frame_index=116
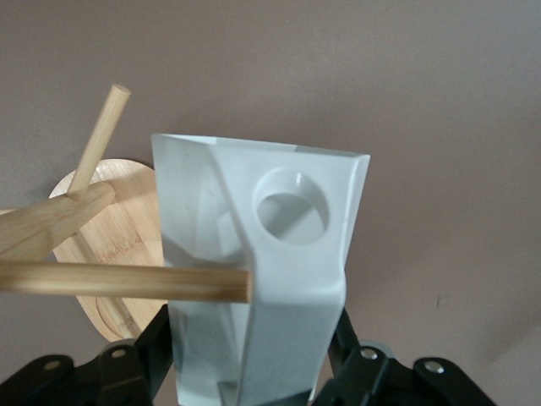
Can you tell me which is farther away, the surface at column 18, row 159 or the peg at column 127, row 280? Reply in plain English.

That would be the surface at column 18, row 159.

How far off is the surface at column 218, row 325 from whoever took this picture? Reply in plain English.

Looks like 4.6 inches.

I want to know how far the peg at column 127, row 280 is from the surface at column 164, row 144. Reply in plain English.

Best guess: 1.8 inches.

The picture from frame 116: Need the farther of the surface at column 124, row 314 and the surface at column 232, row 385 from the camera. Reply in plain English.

The surface at column 124, row 314, it's more distant.

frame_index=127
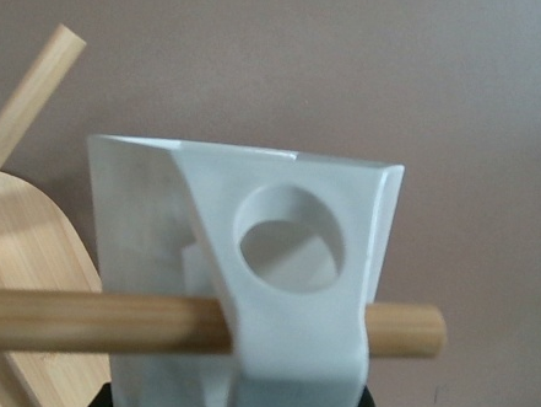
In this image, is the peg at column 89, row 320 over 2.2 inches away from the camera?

yes

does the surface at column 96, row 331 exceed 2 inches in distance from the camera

yes

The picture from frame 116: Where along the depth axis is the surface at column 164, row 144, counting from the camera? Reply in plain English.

4.5 inches.

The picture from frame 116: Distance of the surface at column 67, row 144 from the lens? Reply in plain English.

12.7 inches from the camera.

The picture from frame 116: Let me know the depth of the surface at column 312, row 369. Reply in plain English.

The depth is 4.1 inches.

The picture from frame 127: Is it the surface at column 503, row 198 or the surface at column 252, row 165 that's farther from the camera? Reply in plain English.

The surface at column 503, row 198 is the farther one.

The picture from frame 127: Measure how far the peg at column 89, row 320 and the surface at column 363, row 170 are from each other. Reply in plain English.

Best guess: 2.8 inches.

